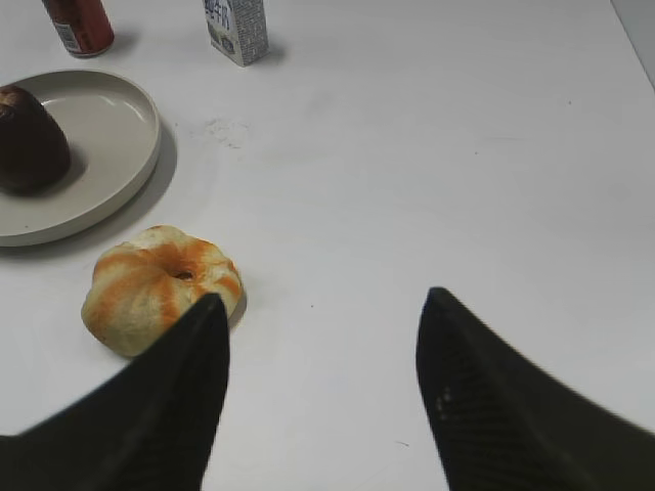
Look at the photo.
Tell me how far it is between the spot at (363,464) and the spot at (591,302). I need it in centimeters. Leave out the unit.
19.5

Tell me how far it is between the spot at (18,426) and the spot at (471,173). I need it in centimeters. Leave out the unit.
40.6

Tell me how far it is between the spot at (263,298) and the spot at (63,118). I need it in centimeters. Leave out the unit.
32.3

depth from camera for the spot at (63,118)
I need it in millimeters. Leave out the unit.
540

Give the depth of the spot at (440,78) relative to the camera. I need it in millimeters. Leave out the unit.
539

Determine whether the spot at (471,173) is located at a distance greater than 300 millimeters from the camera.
yes

